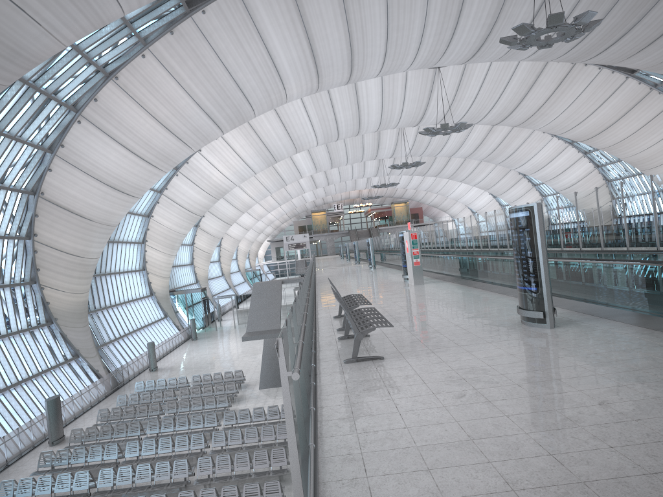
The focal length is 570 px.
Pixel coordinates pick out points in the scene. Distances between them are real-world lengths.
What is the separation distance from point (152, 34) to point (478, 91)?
29.3m

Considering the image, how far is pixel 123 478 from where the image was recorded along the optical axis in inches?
672

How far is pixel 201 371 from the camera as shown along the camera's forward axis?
3470cm

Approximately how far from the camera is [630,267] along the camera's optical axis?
26.8ft

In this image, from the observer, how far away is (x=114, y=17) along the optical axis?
58.2 ft

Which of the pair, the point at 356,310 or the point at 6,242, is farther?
the point at 6,242

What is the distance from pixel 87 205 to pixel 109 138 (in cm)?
405

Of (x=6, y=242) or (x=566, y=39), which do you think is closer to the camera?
(x=566, y=39)

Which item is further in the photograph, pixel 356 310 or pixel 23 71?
pixel 23 71

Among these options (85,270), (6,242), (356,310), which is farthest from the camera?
(85,270)

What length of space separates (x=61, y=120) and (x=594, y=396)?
2628 cm

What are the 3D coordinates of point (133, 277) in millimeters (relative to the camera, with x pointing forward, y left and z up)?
(45405, 15693, -2278)

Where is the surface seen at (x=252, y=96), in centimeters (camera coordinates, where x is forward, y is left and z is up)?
(3075, 425, 813)

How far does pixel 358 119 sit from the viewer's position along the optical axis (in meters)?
48.0

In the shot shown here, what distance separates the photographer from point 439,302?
1347cm

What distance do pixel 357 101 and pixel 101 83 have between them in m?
23.9

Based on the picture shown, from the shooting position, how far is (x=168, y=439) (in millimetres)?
19024

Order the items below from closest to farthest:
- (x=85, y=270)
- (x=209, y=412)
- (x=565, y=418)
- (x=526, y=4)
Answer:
(x=565, y=418) < (x=209, y=412) < (x=526, y=4) < (x=85, y=270)

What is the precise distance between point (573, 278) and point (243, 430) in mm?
15442

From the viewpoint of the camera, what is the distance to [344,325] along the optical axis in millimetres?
10651

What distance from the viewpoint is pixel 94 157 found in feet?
92.2

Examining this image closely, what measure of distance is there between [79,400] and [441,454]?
89.4 ft

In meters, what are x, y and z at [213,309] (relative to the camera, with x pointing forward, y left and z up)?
(54.07, 11.13, -5.76)
